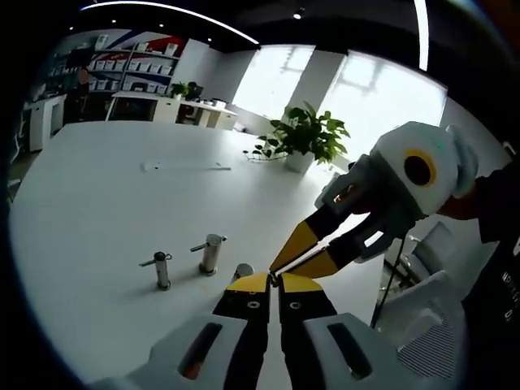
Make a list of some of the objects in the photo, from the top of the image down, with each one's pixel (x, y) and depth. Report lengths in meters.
- green potted plant: [179, 90], 2.377 m
- white desk: [166, 109], 2.081 m
- green potted plant: [305, 137], 0.766 m
- silver metal cylinder: [207, 266], 0.211 m
- silver metal cylinder: [243, 270], 0.176 m
- silver metal cylinder: [163, 283], 0.159 m

